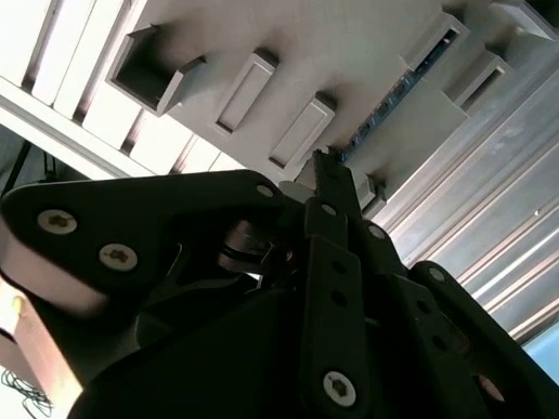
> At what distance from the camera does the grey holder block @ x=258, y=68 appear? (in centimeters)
Roughly 26.8 cm
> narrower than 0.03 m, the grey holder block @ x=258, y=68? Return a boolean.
True
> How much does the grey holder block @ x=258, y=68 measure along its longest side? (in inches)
Roughly 2.4 in
